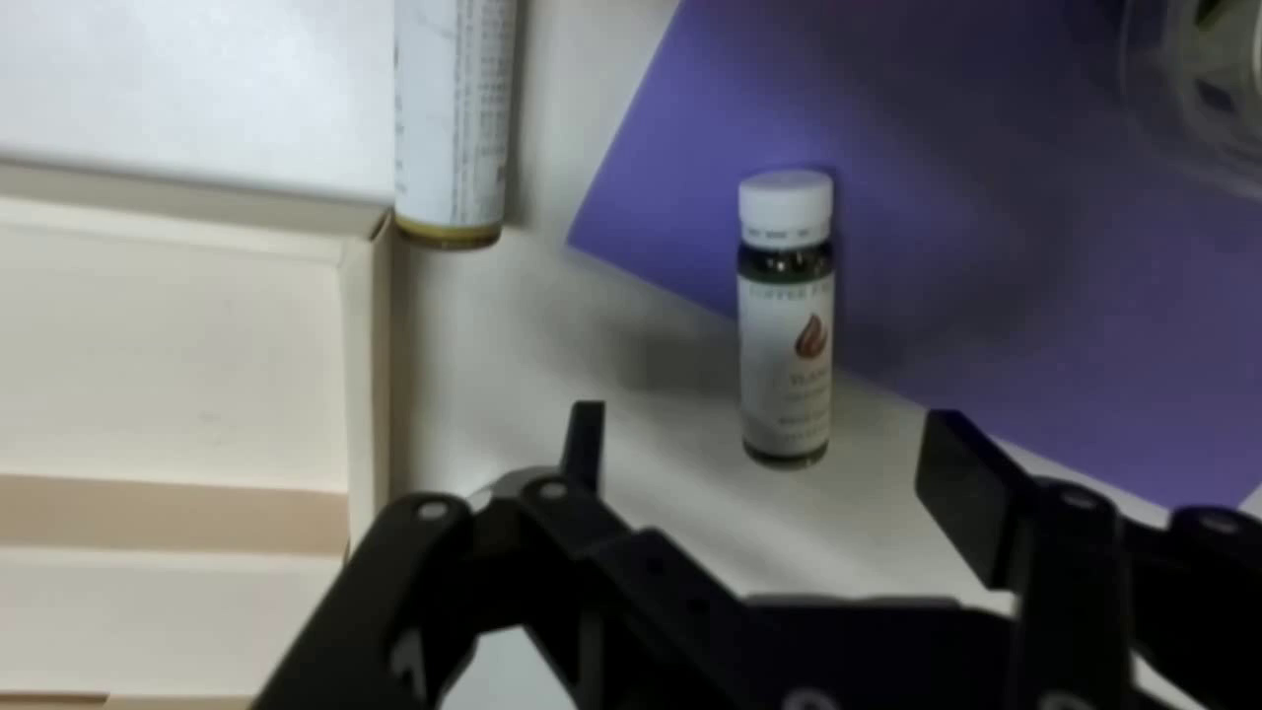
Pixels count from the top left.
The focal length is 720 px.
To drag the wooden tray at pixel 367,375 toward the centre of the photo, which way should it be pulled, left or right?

right

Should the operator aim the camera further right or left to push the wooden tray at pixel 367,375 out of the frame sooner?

right

